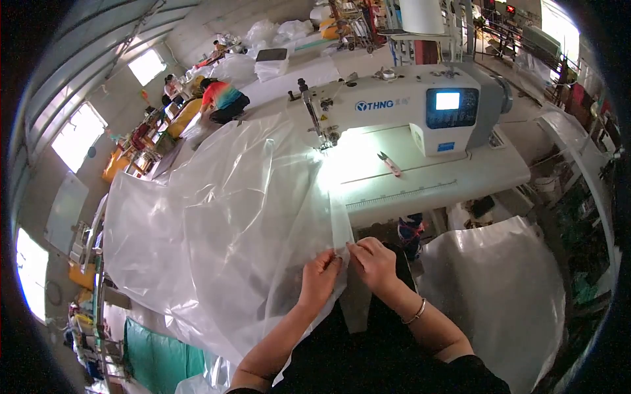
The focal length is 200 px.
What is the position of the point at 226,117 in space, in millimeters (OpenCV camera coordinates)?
(-1172, -1044, 2204)

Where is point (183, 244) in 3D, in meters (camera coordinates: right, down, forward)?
(-0.356, 0.117, 0.433)

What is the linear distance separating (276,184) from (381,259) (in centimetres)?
33.5

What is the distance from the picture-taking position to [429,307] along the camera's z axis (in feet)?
1.007

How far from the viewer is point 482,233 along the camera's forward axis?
1.961 ft

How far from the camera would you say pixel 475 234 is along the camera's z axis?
604 millimetres

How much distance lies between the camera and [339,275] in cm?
36.6

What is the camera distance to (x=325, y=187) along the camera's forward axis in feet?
1.652

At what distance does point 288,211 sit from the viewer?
486 mm

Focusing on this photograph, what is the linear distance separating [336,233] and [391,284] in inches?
6.08

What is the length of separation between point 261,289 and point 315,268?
0.777 feet

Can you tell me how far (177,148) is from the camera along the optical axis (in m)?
1.943

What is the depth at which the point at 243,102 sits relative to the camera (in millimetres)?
2168

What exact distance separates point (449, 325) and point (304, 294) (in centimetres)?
29.5

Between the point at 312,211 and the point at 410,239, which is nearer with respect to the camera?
the point at 312,211

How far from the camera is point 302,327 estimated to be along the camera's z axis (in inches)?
11.91

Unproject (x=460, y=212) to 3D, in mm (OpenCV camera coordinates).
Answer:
(724, 65, 849)

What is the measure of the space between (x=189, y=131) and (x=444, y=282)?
2.917 meters

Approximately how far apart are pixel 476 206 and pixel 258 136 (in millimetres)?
1065
